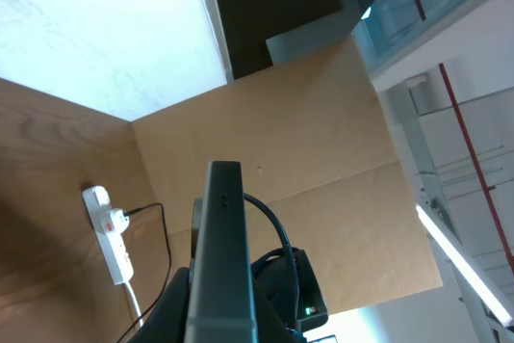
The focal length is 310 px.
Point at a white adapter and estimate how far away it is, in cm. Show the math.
Location: (110, 221)
Edge pixels: (97, 186), (131, 276)
Span in the image = sqrt((131 - 97)**2 + (276 - 186)**2) = 96 px
True span ~ 20.3 cm
Distance from the camera = focal length * true span / span in the image = 310 * 20.3 / 96 = 65.6 cm
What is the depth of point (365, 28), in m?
3.158
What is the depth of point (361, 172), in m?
0.961
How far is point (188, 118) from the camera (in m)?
1.041
